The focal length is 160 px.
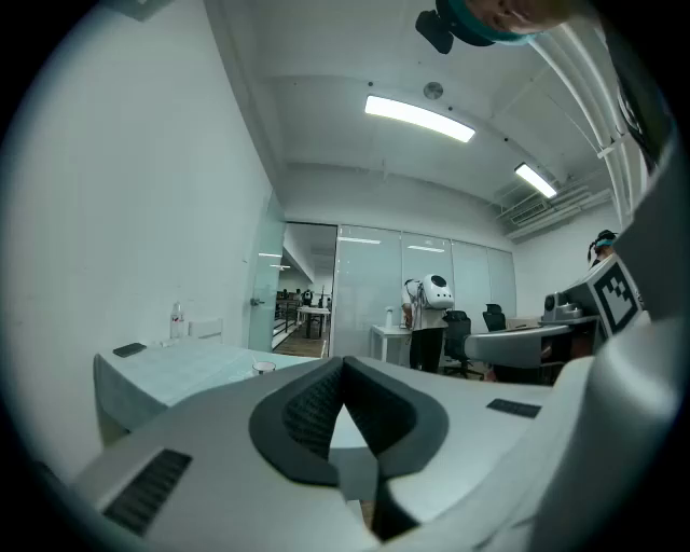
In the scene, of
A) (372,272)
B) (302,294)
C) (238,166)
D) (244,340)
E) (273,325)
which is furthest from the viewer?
(302,294)

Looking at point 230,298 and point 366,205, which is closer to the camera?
point 230,298

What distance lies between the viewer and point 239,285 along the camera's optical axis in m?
1.401

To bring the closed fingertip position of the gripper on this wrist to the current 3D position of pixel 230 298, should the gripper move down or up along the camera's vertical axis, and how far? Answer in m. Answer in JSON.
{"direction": "down", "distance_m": 0.154}

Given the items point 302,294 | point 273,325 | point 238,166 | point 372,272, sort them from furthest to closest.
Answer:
point 302,294 → point 372,272 → point 273,325 → point 238,166

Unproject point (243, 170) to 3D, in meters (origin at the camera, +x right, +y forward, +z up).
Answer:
(-0.906, 1.175, 0.931)

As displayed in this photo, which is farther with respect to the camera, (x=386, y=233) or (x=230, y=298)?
(x=386, y=233)

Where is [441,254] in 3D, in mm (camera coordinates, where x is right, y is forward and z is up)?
(1772, 2691, 355)

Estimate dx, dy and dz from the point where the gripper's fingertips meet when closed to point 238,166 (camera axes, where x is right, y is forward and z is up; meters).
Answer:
(-0.908, 0.985, 0.978)

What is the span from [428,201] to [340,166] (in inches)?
71.83

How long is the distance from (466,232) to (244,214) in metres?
3.763

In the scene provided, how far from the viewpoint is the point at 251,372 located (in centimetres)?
54.2

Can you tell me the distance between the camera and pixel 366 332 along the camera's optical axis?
7.705 ft

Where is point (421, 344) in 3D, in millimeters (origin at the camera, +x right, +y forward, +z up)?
(808, 1539, -739)

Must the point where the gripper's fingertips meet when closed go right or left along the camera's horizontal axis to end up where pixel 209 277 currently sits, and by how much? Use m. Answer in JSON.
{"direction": "left", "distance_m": 0.965}

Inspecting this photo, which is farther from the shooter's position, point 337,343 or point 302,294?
point 302,294

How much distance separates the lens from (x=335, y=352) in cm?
225.6

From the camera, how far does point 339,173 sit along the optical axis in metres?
2.694

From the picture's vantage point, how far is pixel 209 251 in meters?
0.946

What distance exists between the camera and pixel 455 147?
6.322ft

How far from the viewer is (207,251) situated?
0.925 m

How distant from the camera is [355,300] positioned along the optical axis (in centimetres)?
241.1

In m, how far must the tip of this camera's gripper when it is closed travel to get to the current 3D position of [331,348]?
2.396

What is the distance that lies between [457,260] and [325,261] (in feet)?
9.036

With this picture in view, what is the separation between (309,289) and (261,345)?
2345mm

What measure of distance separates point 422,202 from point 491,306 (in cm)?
224.1

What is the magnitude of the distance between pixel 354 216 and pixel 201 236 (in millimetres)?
2196
